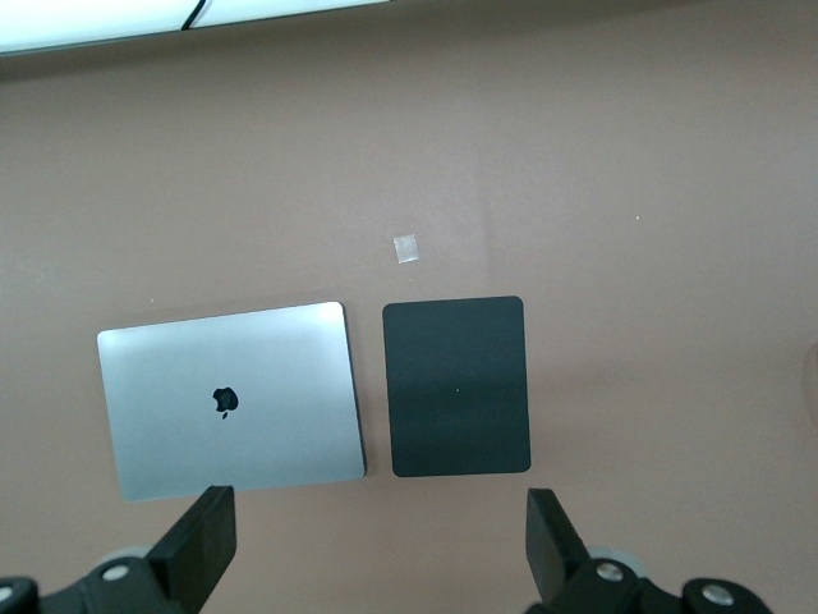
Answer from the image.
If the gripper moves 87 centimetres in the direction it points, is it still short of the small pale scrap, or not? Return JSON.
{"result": false}
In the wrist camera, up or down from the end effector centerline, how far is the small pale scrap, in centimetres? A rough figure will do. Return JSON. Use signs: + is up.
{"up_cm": 11}
